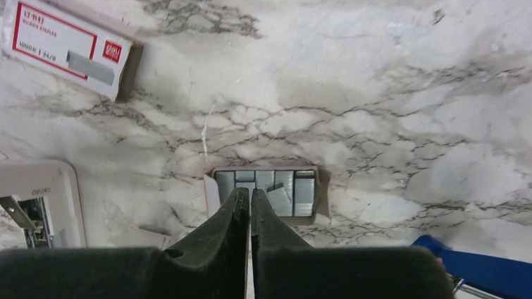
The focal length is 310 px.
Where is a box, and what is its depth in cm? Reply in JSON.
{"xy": [79, 51], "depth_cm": 17.1}
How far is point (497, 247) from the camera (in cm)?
22.8
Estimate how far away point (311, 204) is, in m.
0.213
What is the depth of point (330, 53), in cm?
18.4
